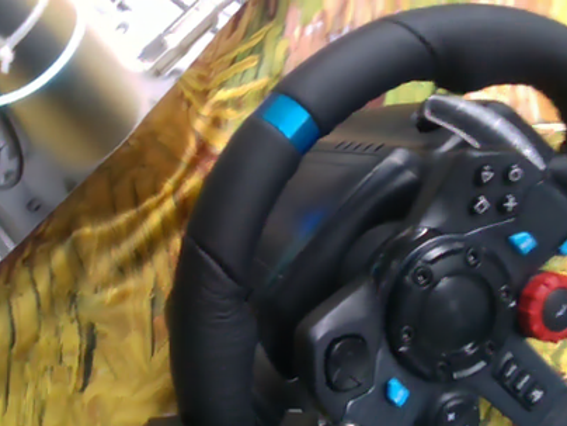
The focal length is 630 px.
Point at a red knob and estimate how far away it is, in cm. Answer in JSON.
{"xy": [550, 307], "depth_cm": 28.9}
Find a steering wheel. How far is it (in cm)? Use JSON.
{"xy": [469, 48], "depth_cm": 25.3}
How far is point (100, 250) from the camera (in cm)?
50.6
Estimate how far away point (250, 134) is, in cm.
22.7
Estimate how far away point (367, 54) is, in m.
0.24
